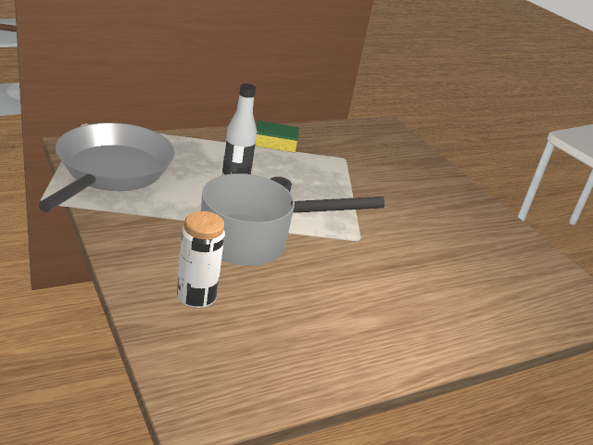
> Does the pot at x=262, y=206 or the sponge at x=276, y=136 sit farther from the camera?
the sponge
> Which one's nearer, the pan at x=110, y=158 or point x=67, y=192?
point x=67, y=192
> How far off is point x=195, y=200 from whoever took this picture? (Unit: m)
1.40 m
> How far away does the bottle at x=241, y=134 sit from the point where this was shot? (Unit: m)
1.37 m
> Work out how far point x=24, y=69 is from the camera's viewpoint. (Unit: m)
1.66 m
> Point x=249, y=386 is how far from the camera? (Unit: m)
1.01 m
